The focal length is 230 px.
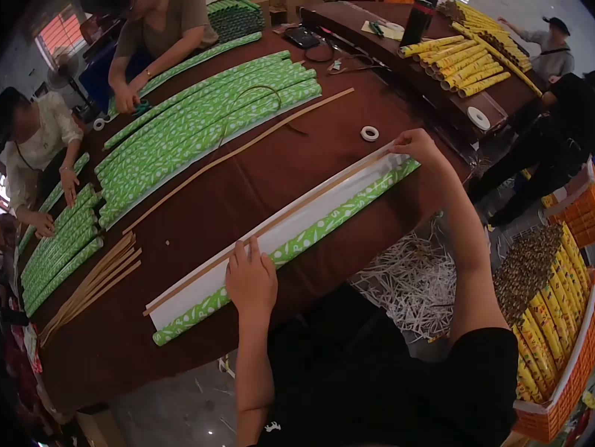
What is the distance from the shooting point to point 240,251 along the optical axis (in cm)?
39.4

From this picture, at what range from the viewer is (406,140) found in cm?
42.1

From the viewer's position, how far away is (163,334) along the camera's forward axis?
1.149 ft

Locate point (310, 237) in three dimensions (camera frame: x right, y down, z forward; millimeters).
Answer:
(23, 25, 411)

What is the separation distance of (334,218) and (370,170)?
0.15 meters

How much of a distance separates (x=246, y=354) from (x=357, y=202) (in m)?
0.34

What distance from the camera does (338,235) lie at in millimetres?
419

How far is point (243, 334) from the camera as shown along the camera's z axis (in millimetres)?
332

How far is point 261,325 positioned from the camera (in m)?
0.34

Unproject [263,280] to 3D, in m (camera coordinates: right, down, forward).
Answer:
(-0.056, 0.092, 0.362)

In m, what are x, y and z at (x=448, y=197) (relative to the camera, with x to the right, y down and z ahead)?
(0.272, -0.048, 0.347)

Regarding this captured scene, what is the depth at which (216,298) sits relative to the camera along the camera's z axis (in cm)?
37.3

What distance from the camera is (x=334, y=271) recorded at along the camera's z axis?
412mm

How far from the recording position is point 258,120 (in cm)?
52.2
